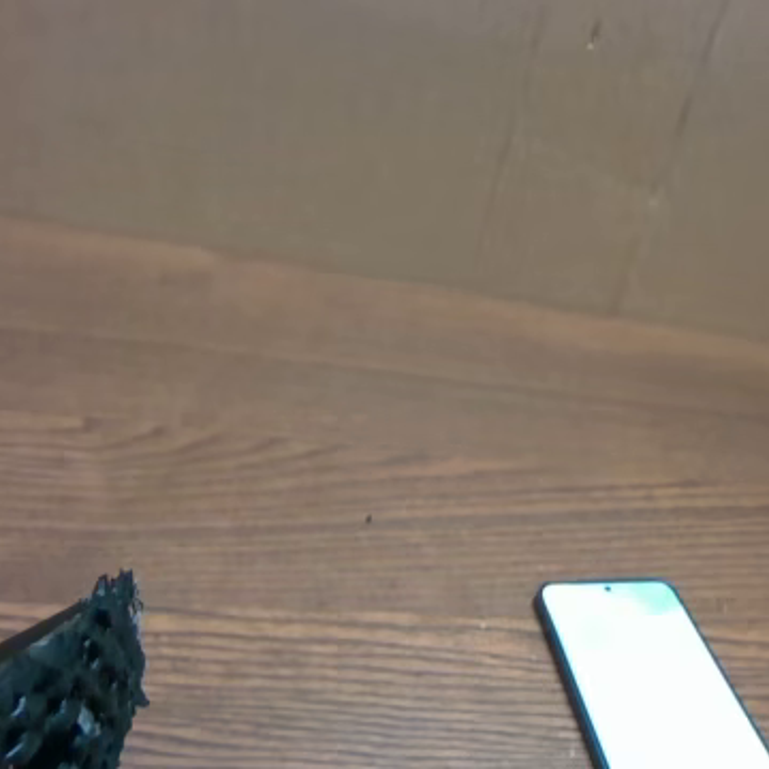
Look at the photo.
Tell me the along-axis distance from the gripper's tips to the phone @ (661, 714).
About 12.6 centimetres.
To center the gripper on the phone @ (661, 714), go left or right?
Right.
